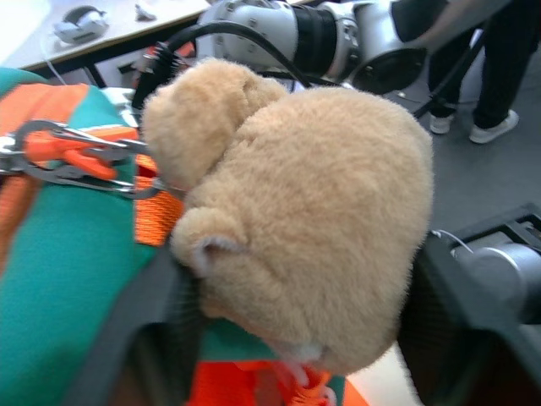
In this image, is the plush toy narrower than 3 centimetres? True or false?
Answer:
false
